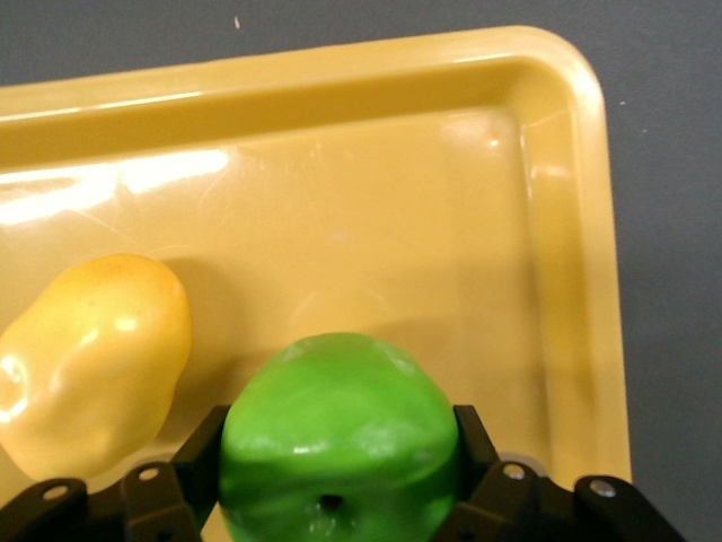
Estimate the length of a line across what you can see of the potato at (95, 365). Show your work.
True size ≈ 8.1 cm
Edges: (95, 259), (95, 475)
Apparent size = 475 − 259 = 216 px
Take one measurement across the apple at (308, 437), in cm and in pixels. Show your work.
True size ≈ 7.2 cm
Edges: (221, 437), (459, 437)
Apparent size = 459 − 221 = 238 px
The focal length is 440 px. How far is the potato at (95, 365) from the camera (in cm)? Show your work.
Distance = focal length × true size ÷ apparent size = 440 × 8.1 ÷ 216 = 16.5 cm
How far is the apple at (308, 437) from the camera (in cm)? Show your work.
Distance = focal length × true size ÷ apparent size = 440 × 7.2 ÷ 238 = 13.3 cm
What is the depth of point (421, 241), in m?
0.21
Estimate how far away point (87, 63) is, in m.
0.19
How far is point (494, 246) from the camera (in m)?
0.21
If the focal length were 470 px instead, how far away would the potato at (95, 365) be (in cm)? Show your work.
Distance = focal length × true size ÷ apparent size = 470 × 8.1 ÷ 216 = 17.6 cm
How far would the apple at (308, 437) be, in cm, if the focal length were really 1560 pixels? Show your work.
Distance = focal length × true size ÷ apparent size = 1560 × 7.2 ÷ 238 = 47.2 cm
